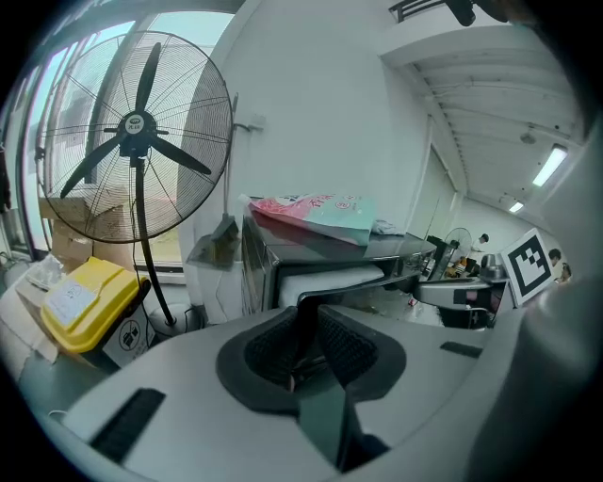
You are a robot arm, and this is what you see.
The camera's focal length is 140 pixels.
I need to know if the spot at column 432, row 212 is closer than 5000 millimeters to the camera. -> Yes.
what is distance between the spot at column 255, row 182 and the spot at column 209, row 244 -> 410 millimeters.
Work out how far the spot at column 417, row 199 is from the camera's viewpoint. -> 1595 millimeters.
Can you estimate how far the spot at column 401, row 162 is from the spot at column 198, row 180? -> 1732 millimeters.
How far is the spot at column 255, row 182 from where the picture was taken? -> 737 millimeters.
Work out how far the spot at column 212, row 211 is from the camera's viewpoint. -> 662 millimeters.
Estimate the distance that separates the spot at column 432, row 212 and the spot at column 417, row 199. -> 1660 millimeters.
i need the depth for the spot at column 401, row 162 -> 1210 millimeters.
